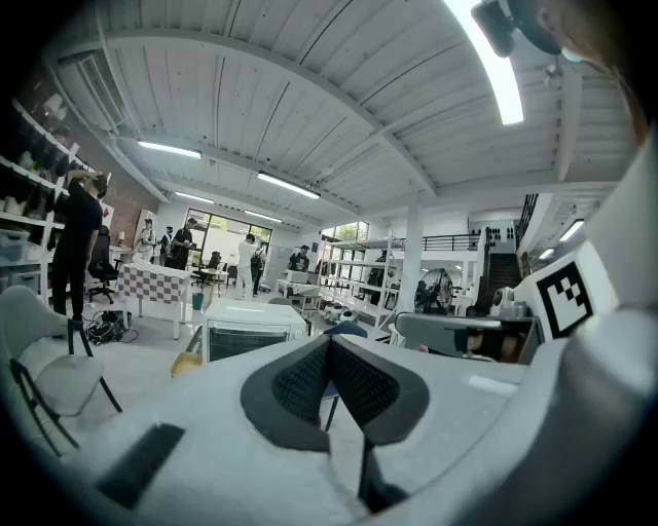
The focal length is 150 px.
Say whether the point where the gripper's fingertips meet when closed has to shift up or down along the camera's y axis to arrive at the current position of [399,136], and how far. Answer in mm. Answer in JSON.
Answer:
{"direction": "up", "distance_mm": 1582}

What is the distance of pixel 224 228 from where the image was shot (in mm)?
4399

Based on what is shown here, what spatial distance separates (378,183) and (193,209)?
5.58 meters

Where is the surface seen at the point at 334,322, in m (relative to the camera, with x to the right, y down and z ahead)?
(0.102, 1.353, 3.094)

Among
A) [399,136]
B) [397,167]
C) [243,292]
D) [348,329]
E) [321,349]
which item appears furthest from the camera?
[243,292]

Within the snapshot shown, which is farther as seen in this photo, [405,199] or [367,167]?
[405,199]

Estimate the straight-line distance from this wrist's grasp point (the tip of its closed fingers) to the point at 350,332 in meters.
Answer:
1.03

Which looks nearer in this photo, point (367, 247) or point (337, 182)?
point (337, 182)

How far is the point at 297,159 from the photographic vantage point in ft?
7.88

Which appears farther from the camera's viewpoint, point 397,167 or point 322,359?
point 397,167

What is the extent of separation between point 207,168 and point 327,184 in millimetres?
2804

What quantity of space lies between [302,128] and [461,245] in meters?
7.29

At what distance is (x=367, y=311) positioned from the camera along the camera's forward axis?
8.358 ft

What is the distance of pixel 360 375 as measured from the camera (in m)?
0.07

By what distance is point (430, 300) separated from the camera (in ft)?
6.29

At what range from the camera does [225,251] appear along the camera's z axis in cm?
445.0

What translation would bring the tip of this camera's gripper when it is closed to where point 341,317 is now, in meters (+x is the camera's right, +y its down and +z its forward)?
(0.233, 1.153, 2.850)

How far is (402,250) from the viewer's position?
10.071 feet

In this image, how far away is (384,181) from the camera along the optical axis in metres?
2.63

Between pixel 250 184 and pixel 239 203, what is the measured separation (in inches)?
42.63

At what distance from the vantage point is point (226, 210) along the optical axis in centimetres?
440.9

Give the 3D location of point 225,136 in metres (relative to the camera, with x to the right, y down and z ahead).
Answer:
(-1.646, -1.929, 1.790)

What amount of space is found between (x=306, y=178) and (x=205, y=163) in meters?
2.30

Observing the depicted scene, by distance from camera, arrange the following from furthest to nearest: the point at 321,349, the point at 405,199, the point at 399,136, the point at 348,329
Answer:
the point at 405,199 → the point at 399,136 → the point at 348,329 → the point at 321,349

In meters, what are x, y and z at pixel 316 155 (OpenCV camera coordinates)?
(-0.222, -1.668, 2.253)

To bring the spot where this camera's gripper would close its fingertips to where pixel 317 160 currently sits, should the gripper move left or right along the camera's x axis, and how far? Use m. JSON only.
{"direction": "left", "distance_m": 0.221}

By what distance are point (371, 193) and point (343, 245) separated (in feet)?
4.36
